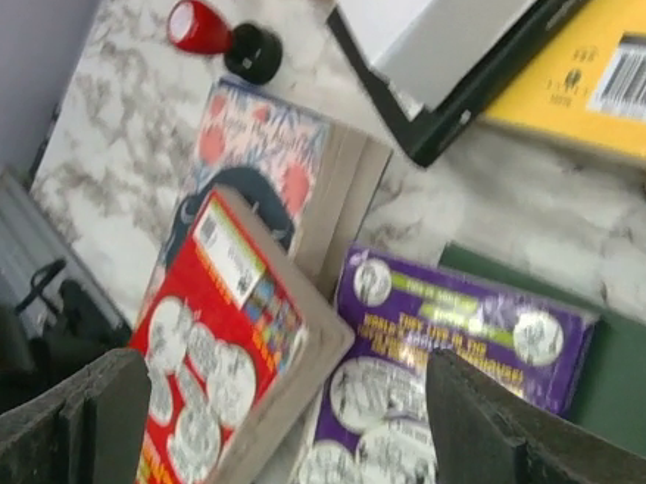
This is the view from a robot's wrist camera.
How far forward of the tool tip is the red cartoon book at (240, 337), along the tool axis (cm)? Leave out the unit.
12.3
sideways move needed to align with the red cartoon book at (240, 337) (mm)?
31 to the left
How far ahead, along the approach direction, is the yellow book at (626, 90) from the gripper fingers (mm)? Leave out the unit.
134
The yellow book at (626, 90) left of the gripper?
No
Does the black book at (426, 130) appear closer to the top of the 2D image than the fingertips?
Yes
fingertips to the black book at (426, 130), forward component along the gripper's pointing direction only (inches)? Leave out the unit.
6.7
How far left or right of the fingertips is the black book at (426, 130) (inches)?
2.5 to the right
